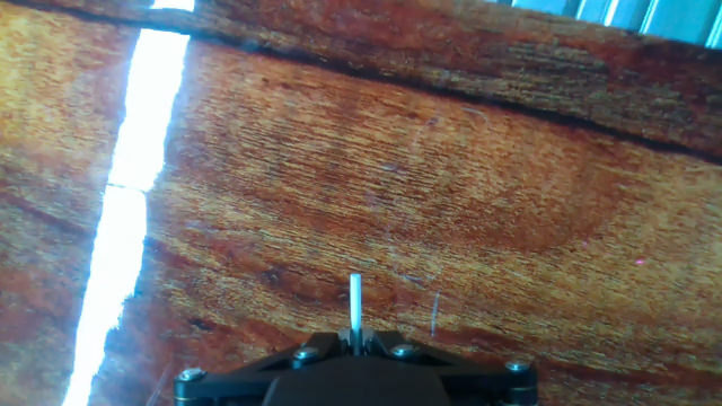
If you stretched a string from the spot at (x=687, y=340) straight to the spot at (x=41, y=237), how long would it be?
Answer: 47.5 centimeters.
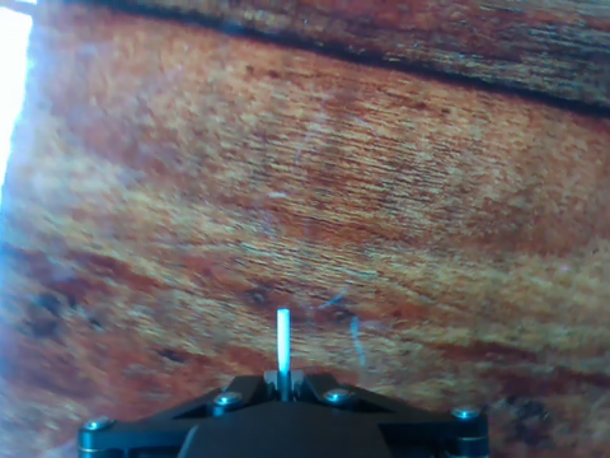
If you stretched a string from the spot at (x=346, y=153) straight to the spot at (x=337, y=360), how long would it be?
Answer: 14.0 centimeters.
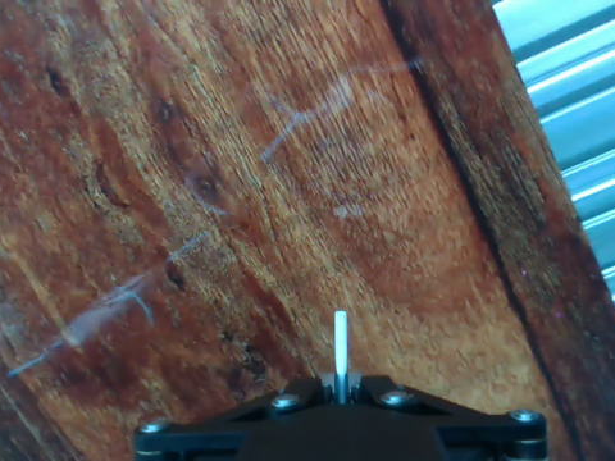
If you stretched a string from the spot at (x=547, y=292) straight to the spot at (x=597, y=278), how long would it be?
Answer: 3.6 centimeters.
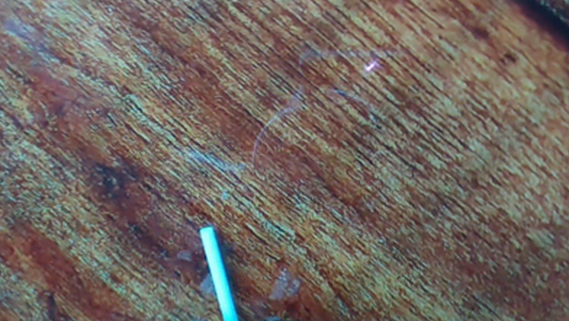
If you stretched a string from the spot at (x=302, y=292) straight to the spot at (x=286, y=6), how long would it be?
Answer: 11.5 centimeters.
